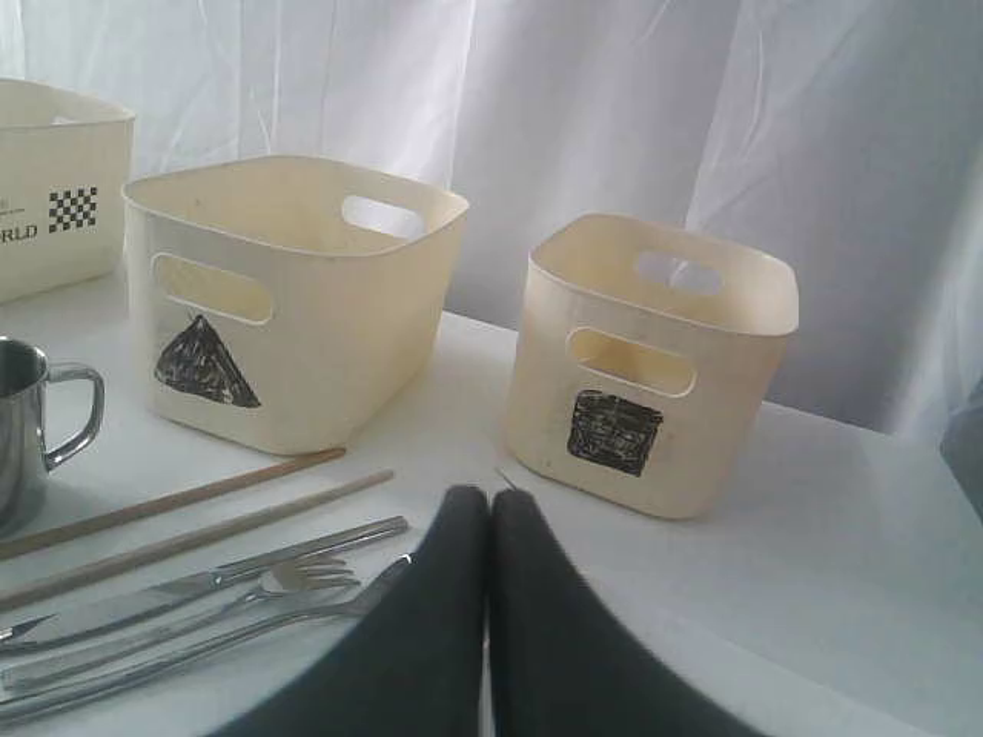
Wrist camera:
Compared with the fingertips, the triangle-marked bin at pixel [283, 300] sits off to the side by 4.7 in to the left.
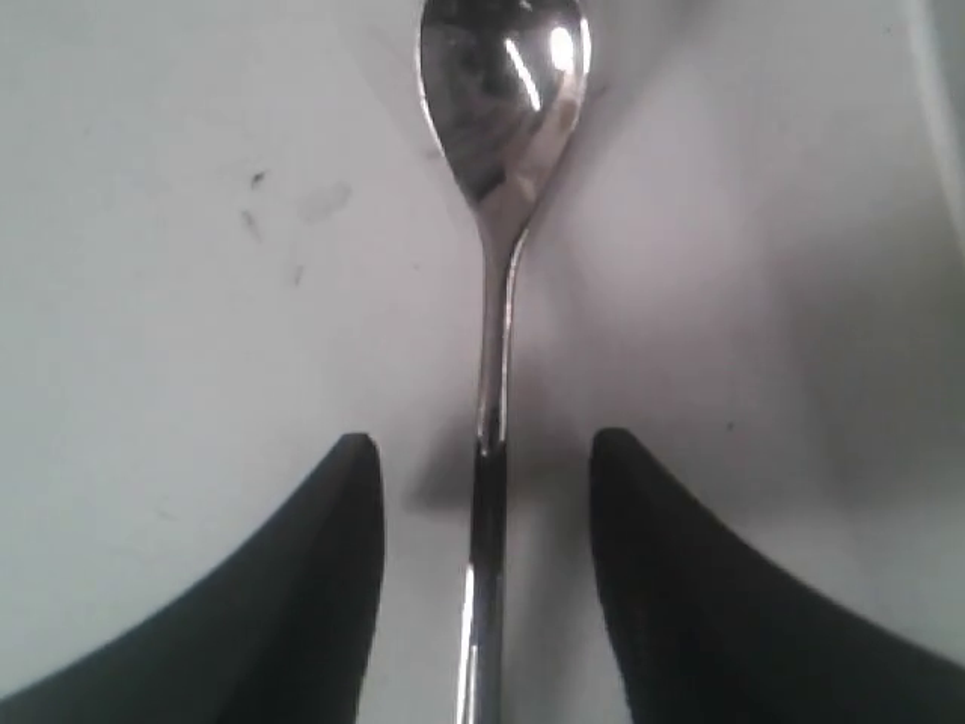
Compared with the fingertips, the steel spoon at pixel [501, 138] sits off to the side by 0.1 in to the right.
